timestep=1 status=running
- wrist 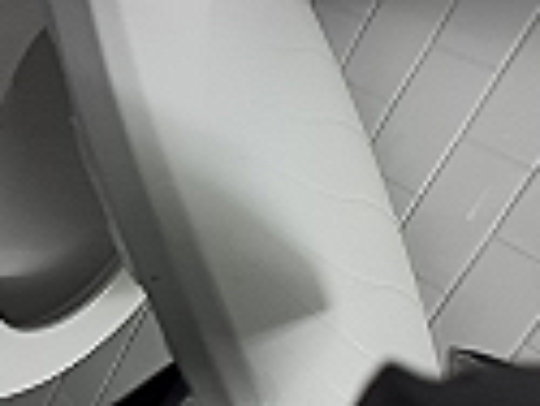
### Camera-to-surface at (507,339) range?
Approximately 39.2 cm

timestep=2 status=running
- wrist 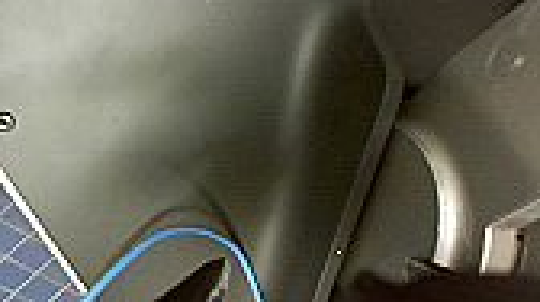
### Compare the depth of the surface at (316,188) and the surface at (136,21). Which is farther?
The surface at (316,188)

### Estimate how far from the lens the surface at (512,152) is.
Approximately 10.8 cm

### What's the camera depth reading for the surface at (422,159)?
Approximately 13.4 cm

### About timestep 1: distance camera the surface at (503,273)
Approximately 39.2 cm

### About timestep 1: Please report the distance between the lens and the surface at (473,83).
Approximately 39.8 cm

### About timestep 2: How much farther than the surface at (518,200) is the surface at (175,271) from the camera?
Approximately 6.7 cm

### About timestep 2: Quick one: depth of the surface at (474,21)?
Approximately 23.9 cm

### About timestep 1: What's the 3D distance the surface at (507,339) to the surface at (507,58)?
Approximately 28.0 cm

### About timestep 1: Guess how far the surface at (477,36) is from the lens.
Approximately 39.1 cm

